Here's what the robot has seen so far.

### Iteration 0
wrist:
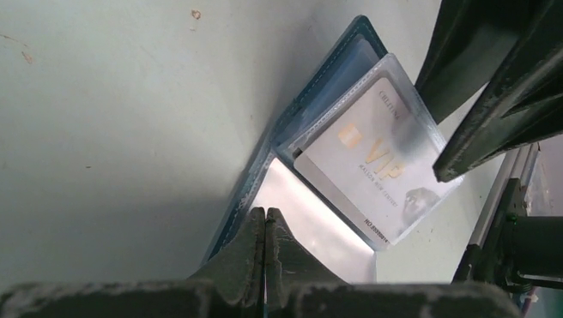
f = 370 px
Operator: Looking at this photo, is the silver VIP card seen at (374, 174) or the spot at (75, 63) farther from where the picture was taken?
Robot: the silver VIP card seen at (374, 174)
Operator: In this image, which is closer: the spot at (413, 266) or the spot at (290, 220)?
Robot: the spot at (290, 220)
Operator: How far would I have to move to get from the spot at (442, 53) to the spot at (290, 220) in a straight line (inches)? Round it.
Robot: around 4in

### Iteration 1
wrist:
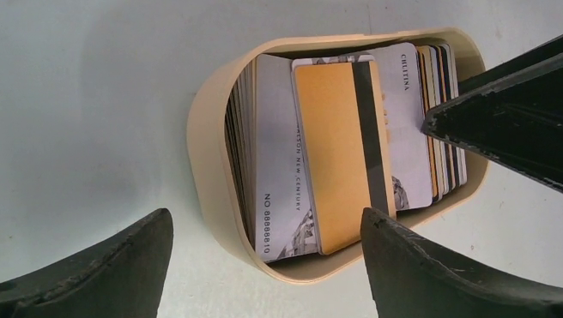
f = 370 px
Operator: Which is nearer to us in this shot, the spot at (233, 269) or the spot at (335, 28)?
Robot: the spot at (233, 269)

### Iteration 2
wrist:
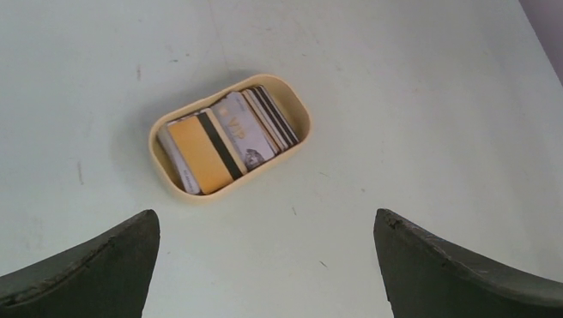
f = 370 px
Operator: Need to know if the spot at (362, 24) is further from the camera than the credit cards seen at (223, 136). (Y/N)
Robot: Y
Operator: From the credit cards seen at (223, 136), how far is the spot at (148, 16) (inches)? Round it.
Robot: around 8in
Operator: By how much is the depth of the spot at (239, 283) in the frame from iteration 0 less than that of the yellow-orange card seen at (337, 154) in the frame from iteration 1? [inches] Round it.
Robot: 4in
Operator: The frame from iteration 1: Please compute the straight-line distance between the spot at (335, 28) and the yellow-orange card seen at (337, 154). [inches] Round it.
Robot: around 3in
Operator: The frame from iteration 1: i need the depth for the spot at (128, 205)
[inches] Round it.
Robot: around 6in
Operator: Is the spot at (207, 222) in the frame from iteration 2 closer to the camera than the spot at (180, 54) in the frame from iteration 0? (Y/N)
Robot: N
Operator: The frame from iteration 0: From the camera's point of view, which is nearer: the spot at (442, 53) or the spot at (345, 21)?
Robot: the spot at (442, 53)
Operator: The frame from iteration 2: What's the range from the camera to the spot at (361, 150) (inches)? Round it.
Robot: around 20in
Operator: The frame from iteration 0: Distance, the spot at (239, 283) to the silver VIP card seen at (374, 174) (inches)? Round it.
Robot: around 5in
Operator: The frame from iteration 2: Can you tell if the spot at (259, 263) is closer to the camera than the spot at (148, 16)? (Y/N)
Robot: Y
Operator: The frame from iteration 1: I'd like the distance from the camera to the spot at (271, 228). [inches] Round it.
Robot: around 6in
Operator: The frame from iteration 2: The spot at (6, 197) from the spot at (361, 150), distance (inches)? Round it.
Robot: around 16in
